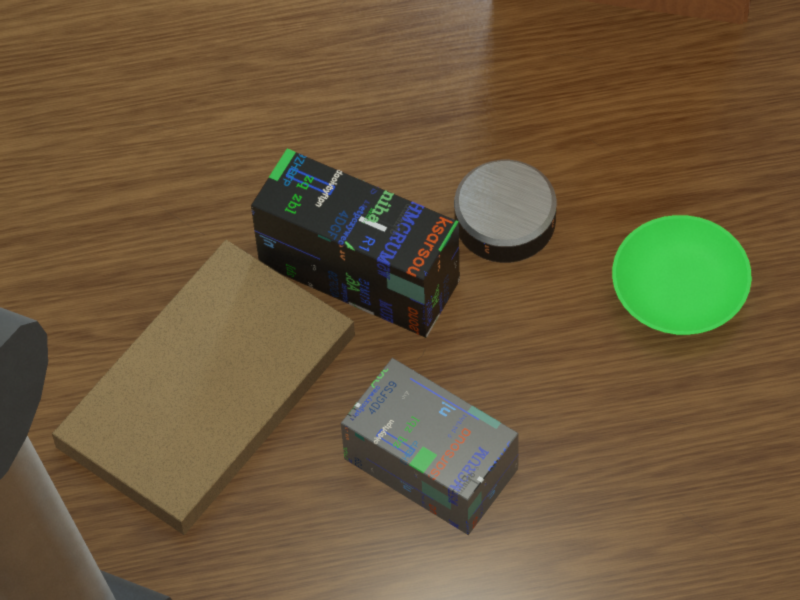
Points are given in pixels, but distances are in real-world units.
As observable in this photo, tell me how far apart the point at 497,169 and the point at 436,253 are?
141 millimetres

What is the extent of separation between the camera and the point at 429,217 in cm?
228.4

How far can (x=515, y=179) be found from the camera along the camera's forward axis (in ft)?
7.781

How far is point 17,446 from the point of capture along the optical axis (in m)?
1.675

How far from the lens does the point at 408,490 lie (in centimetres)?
225.1

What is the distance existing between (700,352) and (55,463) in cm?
53.1

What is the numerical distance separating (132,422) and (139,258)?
170 millimetres

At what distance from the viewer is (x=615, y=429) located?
2291 mm

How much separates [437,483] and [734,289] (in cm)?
31.9

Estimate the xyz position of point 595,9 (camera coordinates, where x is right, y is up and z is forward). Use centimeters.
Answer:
(17.2, 25.5, 249.9)

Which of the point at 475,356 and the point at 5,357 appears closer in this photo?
the point at 5,357

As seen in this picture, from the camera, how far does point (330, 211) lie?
7.513 ft

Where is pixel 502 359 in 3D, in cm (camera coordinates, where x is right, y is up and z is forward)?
(8.4, -4.9, 232.6)

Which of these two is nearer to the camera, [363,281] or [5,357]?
[5,357]

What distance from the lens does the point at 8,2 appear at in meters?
2.522

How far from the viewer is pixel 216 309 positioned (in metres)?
2.328

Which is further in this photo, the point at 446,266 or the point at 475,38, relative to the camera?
the point at 475,38
